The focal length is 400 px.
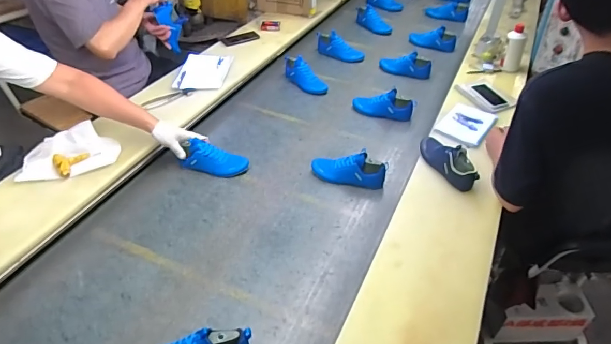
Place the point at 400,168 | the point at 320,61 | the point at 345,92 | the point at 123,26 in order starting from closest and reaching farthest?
the point at 400,168, the point at 123,26, the point at 345,92, the point at 320,61

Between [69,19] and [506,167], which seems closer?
[506,167]

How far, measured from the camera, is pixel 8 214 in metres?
1.11

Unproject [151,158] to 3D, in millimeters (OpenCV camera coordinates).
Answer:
(-483, -42, 1309)

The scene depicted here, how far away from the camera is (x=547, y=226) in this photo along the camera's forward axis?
3.341 ft

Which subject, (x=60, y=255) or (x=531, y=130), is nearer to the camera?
(x=531, y=130)

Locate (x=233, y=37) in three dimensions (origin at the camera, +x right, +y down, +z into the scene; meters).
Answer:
(-0.342, -0.645, 1.960)

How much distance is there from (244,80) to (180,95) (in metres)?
0.27

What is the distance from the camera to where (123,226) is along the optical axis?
1.13 metres

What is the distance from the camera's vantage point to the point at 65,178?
3.976 feet

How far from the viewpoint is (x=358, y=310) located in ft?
2.83

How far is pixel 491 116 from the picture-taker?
1.42 meters

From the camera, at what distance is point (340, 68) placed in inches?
74.10

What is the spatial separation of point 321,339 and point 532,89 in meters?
0.75

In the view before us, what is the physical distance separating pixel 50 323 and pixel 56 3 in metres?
1.04

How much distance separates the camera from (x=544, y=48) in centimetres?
183.6

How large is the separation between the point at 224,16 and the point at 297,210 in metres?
1.63

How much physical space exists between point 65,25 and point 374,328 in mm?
1361

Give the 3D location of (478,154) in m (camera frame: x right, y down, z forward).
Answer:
(0.568, -0.056, 1.270)

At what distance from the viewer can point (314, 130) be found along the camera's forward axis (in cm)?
146.3

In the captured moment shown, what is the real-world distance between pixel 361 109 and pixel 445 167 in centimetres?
48.8

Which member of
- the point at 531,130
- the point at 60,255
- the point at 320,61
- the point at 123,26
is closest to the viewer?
the point at 531,130

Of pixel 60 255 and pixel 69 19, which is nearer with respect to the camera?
pixel 60 255
